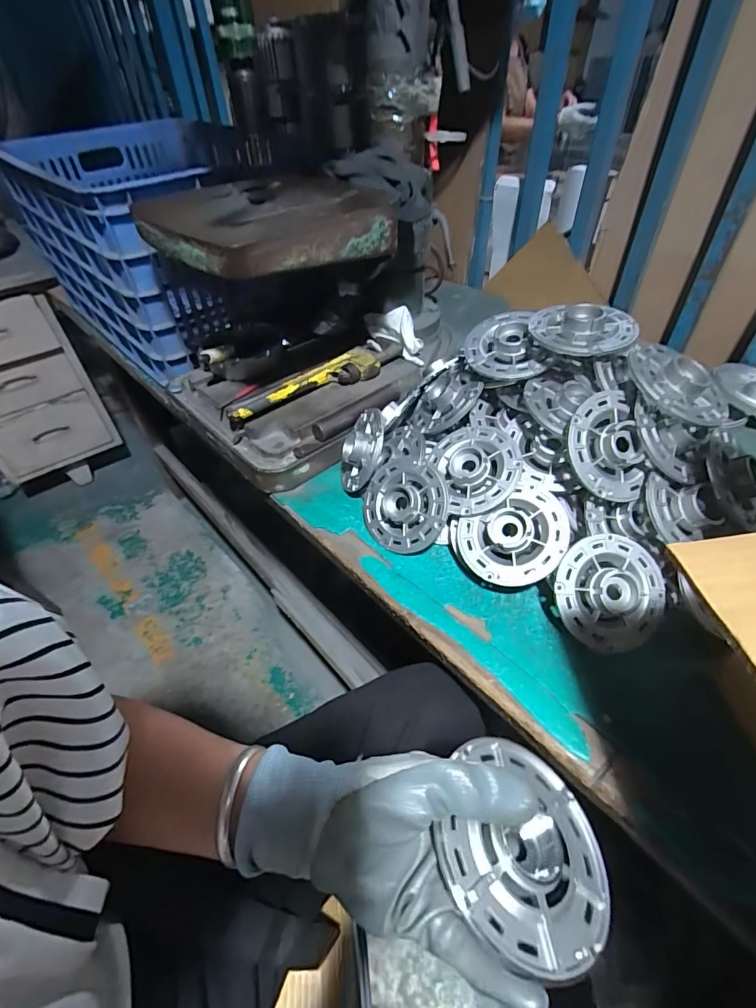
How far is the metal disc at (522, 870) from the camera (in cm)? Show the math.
Edge pixels: (459, 747), (583, 978)
Actual span across the view ≈ 15.1 cm
Apparent span = √((583 − 459)² + (978 − 747)²) = 262 px
Focal length ≈ 450 px
Distance from the camera = focal length × actual span ÷ apparent span = 450 × 15.1 ÷ 262 = 25.9 cm
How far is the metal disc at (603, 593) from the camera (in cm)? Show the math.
Edge pixels: (610, 533), (610, 654)
Actual span across the view ≈ 11.7 cm
Apparent span = 654 − 533 = 121 px
Distance from the camera = focal length × actual span ÷ apparent span = 450 × 11.7 ÷ 121 = 43.5 cm
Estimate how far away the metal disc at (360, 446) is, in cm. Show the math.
Edge pixels: (371, 408), (353, 496)
Actual span across the view ≈ 11.5 cm
Apparent span = √((371 − 353)² + (496 − 408)²) = 90 px
Distance from the camera = focal length × actual span ÷ apparent span = 450 × 11.5 ÷ 90 = 57.5 cm
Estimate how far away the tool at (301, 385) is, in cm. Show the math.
Edge pixels: (227, 414), (380, 359)
Actual span across the view ≈ 23.6 cm
Apparent span = √((380 − 227)² + (414 − 359)²) = 163 px
Distance from the camera = focal length × actual span ÷ apparent span = 450 × 23.6 ÷ 163 = 65.2 cm
